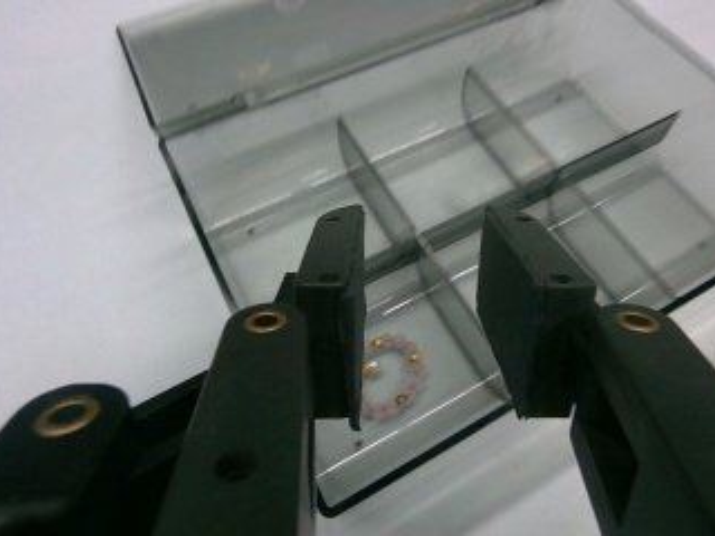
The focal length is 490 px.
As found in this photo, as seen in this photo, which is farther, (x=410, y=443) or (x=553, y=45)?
(x=553, y=45)

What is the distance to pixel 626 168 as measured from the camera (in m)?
0.194

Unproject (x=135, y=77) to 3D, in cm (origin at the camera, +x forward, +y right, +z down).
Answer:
(23.6, -10.5, -9.0)

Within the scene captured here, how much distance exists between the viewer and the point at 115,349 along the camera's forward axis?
0.173 metres

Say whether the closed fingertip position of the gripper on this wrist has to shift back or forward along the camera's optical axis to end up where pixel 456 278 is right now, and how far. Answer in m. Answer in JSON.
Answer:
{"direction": "forward", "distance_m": 0.072}

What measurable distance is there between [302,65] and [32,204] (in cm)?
13.3

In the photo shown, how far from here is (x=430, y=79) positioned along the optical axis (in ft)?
0.639

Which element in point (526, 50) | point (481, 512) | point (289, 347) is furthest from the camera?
point (526, 50)

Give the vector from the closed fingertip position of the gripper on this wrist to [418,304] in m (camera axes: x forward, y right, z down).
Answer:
(0.068, 0.011, 0.018)

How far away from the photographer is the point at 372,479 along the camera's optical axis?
0.150 metres

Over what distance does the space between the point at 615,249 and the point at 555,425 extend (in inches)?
2.93

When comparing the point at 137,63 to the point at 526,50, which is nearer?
the point at 526,50

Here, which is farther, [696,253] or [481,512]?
[696,253]

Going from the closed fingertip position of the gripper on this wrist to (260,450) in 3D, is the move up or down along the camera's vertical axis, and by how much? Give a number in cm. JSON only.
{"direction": "down", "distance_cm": 2.5}

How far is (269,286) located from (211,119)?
6.1 centimetres

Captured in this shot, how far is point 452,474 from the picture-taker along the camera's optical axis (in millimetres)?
150

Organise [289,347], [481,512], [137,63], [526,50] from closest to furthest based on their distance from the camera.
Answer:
[289,347], [481,512], [526,50], [137,63]

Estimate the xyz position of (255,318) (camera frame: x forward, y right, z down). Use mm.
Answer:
(78, -16, 8)

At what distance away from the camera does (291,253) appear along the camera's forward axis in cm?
18.8

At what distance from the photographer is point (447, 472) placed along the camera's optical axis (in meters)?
0.150

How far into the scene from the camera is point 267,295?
0.180 m

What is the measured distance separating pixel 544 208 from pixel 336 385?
0.132 meters

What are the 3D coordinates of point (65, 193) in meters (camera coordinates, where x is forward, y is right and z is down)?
(0.208, -0.120, -0.031)

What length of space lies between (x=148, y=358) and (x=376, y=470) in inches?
3.40

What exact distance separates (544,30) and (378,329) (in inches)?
5.70

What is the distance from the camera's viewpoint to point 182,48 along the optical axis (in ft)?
0.810

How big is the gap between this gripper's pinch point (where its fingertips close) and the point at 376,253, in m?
0.075
